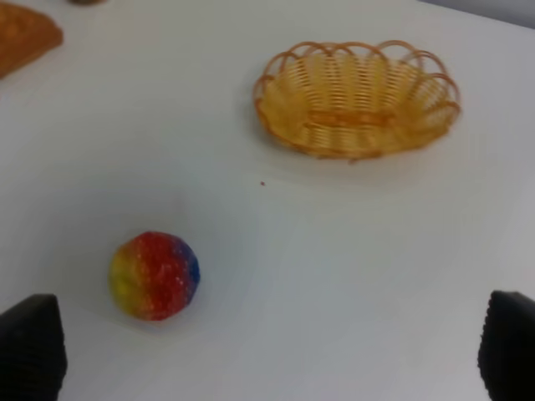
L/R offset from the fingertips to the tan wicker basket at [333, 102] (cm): right by 6.6
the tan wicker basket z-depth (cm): 45.8
